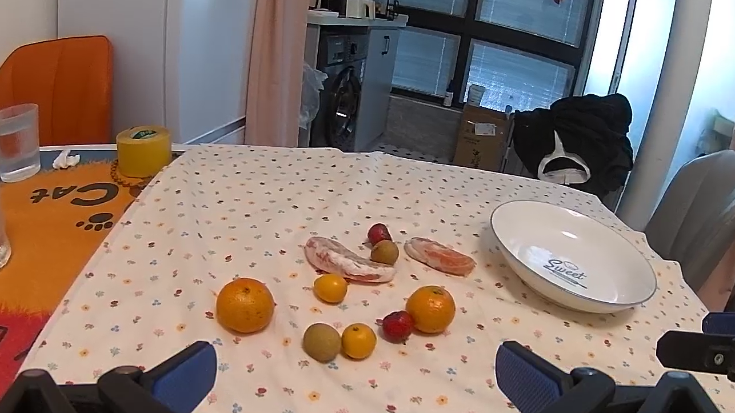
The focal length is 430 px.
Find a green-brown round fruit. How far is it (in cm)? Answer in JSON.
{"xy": [319, 340], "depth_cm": 29.2}
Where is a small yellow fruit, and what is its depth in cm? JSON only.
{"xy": [357, 340], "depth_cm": 29.9}
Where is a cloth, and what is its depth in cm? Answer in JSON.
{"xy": [230, 211], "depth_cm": 46.5}
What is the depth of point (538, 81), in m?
2.635
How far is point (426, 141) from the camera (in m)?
2.961
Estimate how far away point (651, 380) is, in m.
0.307
